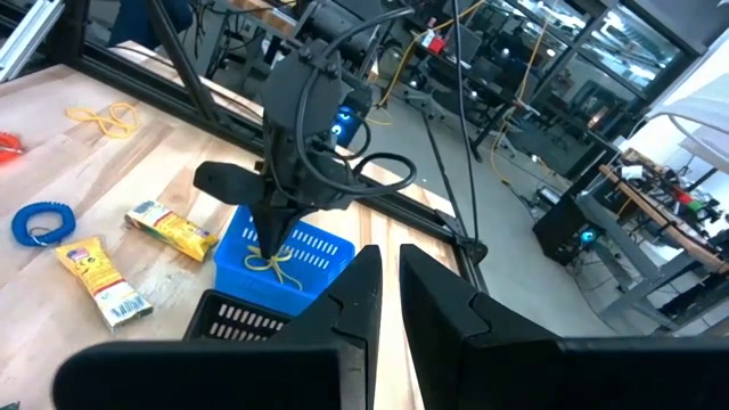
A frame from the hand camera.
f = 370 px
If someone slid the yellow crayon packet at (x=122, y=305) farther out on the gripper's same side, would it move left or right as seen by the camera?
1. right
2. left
2
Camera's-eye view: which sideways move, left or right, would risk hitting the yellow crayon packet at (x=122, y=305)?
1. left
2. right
1
